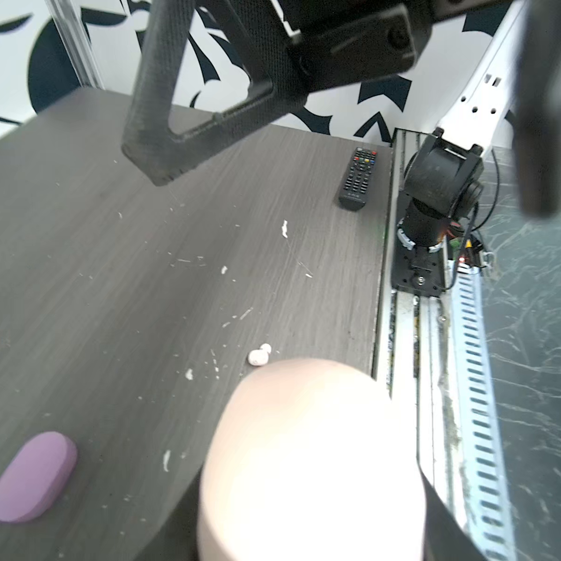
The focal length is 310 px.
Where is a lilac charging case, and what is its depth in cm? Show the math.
Pixel: (37, 472)
Endpoints: (10, 463), (57, 496)
Span in the image = sqrt((57 - 10)^2 + (496 - 463)^2) = 57 px
Actual span: about 4.6 cm
Depth = focal length * actual span / span in the image = 310 * 4.6 / 57 = 25.0 cm
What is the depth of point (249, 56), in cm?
11.8
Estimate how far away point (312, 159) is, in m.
0.60
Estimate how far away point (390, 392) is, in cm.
34.1
